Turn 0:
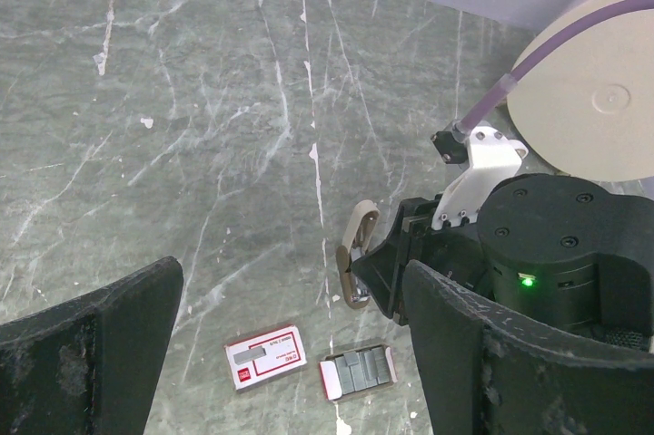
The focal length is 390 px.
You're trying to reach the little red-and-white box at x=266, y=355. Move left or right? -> Looks like left.
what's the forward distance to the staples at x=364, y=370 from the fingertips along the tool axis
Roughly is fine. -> About 48 millimetres.
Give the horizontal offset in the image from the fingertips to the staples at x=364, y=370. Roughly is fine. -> Should be 61 millimetres to the right.
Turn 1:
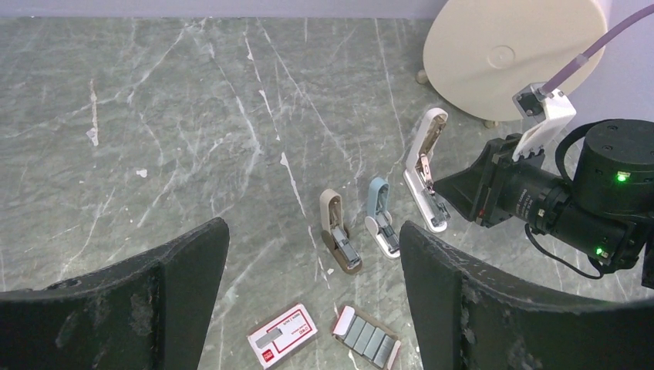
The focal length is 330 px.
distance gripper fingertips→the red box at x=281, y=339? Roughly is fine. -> About 252 millimetres straight-line.
